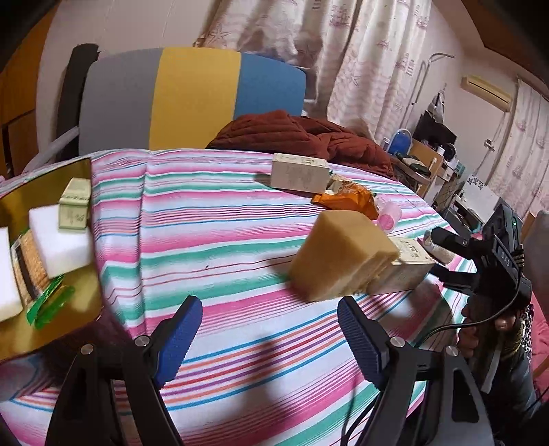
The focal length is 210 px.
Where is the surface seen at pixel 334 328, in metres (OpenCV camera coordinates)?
(0.057, 0.078, 0.168)

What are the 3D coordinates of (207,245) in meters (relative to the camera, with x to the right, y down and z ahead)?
(-0.064, 0.006, 0.207)

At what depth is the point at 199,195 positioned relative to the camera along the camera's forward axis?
27.5cm

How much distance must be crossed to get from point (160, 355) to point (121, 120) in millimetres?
984

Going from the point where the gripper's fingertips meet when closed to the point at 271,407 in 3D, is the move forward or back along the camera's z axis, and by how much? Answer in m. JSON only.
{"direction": "back", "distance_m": 0.022}

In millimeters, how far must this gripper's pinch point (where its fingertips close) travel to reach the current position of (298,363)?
62

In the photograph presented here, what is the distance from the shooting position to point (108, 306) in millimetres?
128

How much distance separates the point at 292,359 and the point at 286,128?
48.9cm

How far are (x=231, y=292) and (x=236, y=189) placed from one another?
0.184 m

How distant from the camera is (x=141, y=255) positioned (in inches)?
6.77

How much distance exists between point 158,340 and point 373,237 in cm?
16.8

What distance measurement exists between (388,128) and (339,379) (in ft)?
6.085

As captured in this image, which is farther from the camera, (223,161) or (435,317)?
(223,161)

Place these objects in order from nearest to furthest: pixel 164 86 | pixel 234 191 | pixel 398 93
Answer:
pixel 234 191
pixel 164 86
pixel 398 93

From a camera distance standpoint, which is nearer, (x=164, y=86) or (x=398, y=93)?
(x=164, y=86)

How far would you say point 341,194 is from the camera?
1.101ft

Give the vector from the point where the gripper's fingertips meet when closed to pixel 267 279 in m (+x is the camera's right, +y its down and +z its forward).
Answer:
(-0.002, 0.002, 0.065)

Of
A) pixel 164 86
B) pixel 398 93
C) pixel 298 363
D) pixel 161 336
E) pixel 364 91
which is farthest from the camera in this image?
pixel 398 93

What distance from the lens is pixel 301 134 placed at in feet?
1.527

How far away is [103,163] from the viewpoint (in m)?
0.284

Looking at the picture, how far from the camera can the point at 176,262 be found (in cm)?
18.0

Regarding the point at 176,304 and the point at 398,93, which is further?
the point at 398,93

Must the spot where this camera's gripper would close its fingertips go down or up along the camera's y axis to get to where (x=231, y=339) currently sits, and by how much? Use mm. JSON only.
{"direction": "down", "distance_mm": 38}

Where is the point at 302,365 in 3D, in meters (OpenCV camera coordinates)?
(0.024, 0.094, 0.136)

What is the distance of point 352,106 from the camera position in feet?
3.598

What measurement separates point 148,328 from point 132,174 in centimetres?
26.2

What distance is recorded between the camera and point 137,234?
0.196 m
